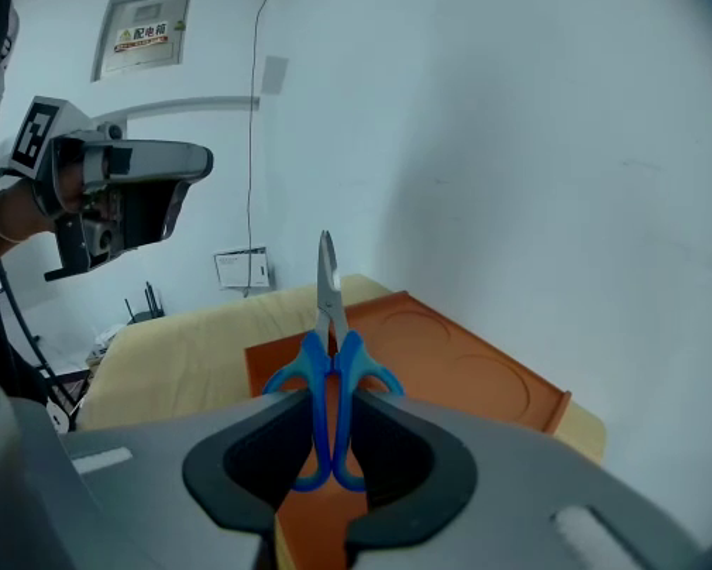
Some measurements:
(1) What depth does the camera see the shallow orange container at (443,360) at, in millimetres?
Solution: 209
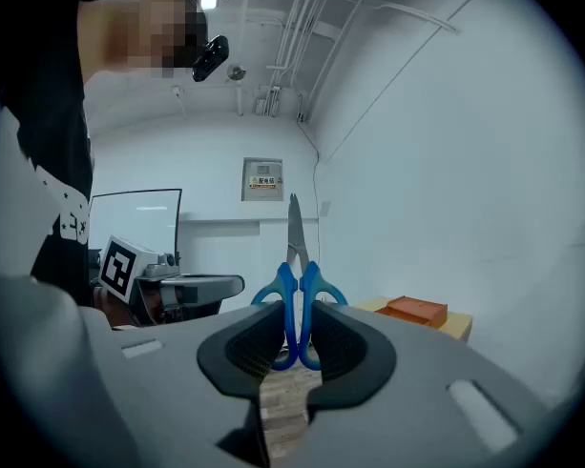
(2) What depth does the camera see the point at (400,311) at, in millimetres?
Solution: 494
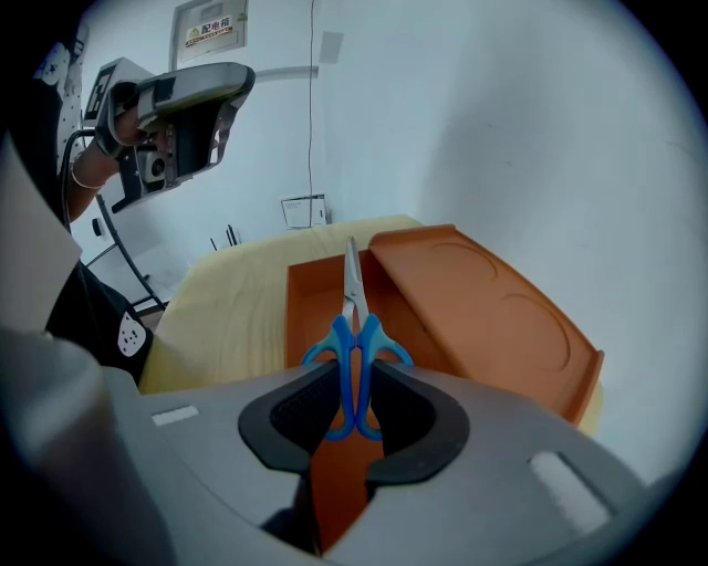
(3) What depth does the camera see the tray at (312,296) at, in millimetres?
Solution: 225
